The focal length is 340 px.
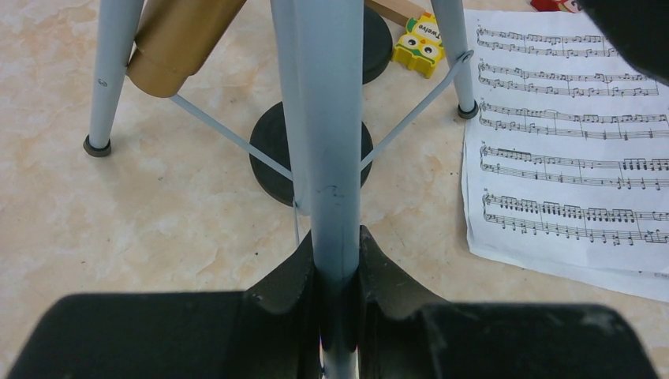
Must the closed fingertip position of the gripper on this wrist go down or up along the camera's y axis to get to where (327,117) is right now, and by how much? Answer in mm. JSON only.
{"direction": "up", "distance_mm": 34}

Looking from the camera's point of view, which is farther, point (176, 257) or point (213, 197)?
point (213, 197)

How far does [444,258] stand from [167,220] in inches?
9.34

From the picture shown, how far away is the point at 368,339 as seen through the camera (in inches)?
3.00

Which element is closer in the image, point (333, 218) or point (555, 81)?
point (333, 218)

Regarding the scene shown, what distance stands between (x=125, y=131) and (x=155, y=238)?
0.365ft

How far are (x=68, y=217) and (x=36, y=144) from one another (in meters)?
0.081

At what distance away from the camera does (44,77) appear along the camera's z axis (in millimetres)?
329

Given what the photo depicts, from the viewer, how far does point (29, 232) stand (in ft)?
0.895

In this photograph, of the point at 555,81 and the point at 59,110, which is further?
the point at 555,81

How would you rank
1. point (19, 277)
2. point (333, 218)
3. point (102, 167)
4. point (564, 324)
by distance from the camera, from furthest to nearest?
1. point (102, 167)
2. point (19, 277)
3. point (333, 218)
4. point (564, 324)

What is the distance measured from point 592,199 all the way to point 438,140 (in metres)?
0.155

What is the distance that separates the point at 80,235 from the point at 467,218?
0.328 metres

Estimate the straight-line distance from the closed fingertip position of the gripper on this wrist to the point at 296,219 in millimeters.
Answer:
146

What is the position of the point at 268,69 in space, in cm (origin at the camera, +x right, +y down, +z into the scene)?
(-7.4, -12.4, 35.3)

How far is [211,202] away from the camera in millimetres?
295

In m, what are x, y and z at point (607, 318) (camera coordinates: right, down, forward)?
(0.026, 0.012, 0.033)

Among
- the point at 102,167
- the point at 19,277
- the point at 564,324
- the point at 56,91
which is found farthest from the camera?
the point at 56,91

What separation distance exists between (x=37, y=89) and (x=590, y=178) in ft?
1.776

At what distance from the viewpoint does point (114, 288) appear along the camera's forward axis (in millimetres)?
262

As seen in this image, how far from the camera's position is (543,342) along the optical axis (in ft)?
0.102

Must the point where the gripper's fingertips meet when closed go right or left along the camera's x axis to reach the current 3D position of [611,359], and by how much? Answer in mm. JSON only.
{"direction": "right", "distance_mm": 24}

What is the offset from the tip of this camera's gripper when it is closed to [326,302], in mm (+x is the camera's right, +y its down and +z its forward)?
(-4, 14, -47)

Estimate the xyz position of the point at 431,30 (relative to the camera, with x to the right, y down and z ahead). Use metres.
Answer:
(0.100, -0.172, 0.367)

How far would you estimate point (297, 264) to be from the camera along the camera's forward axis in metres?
0.099

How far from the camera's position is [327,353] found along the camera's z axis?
113 mm

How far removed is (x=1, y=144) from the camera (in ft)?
0.982
